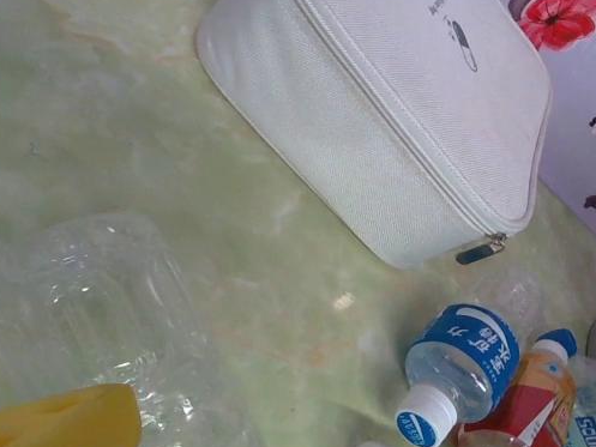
Looking through the camera, the blue-labelled bottle at (x=463, y=362) is about 27.5 cm away.
The real width of the blue-labelled bottle at (x=463, y=362) is roughly 5.8 cm.
In this image, the depth of the white zippered box at (x=378, y=62) is roughly 24.9 cm.
